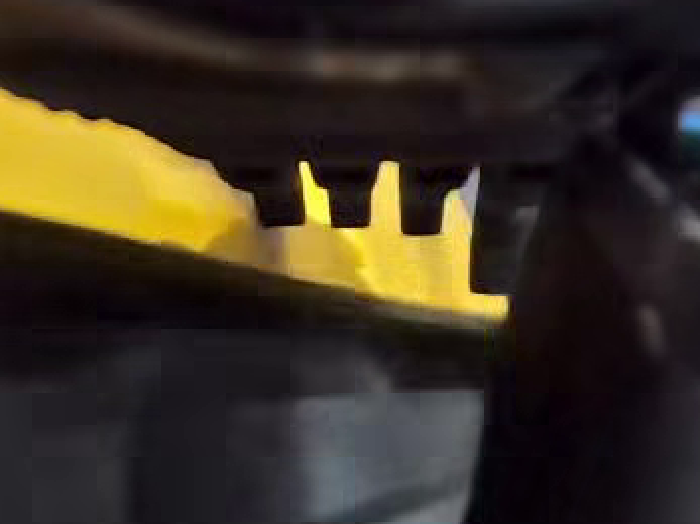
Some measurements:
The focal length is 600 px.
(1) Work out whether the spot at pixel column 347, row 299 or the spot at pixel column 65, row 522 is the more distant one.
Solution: the spot at pixel column 347, row 299
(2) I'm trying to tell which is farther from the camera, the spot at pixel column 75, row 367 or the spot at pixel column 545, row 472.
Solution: the spot at pixel column 75, row 367
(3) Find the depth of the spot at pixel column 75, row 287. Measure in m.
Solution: 0.112 m
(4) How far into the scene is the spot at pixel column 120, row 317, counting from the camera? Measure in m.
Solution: 0.115 m
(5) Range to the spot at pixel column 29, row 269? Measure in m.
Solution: 0.108 m
